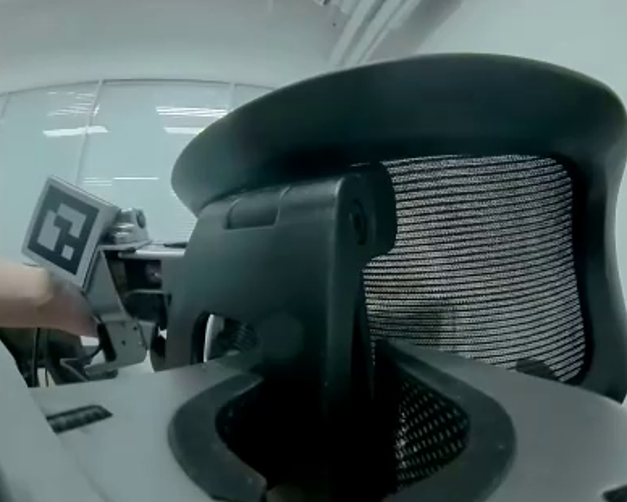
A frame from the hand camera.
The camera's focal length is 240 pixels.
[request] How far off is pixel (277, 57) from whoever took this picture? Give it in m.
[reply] 1.65
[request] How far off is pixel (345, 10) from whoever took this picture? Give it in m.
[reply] 1.26
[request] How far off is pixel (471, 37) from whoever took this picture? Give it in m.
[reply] 0.94
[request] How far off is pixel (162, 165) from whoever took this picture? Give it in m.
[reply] 1.54
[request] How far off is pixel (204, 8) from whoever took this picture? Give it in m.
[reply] 1.41
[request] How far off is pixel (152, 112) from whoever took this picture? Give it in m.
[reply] 1.48
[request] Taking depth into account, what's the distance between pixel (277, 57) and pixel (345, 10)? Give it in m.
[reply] 0.67
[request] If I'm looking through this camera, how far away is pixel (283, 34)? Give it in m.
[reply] 1.63
